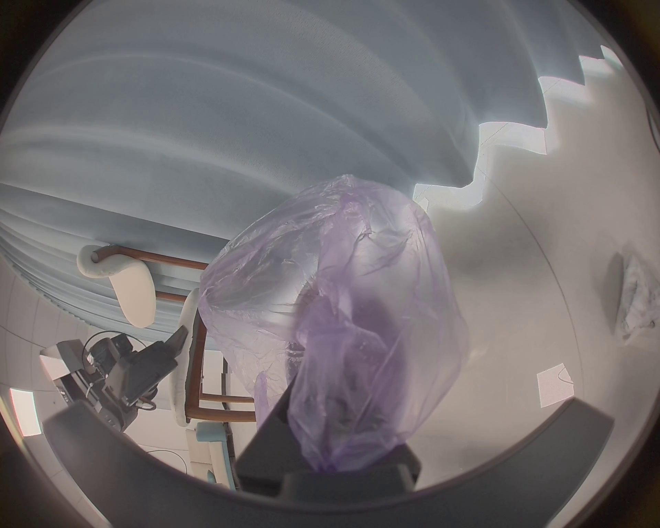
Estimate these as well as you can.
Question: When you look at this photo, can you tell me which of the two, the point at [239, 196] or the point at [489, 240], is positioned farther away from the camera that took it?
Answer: The point at [239, 196]

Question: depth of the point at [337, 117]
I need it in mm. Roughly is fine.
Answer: 219 mm

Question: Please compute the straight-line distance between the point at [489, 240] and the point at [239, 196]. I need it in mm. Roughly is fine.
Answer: 477 mm

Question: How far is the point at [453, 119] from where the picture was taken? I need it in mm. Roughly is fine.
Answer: 173 mm

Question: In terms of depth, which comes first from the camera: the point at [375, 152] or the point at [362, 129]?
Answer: The point at [362, 129]

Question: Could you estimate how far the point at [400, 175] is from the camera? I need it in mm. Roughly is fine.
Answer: 313 mm

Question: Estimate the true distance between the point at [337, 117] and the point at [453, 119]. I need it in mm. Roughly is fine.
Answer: 171 mm

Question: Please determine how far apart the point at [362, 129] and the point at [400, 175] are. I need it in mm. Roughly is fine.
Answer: 125 mm

